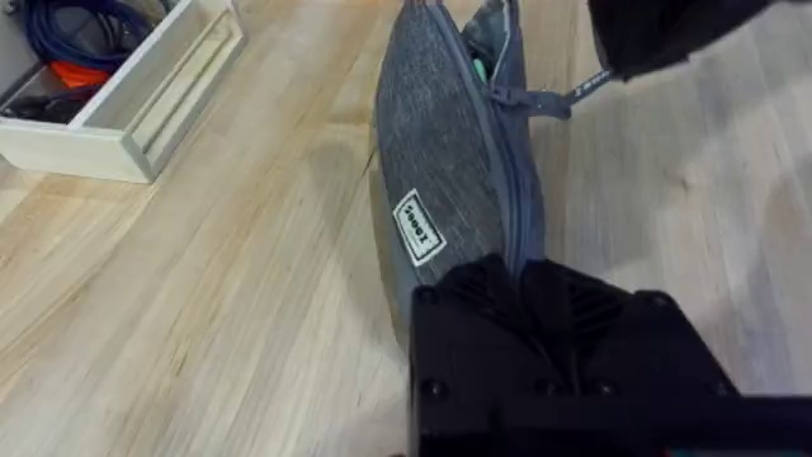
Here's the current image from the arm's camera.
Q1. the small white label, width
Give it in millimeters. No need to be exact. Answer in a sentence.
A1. The width of the small white label is 18 millimetres.

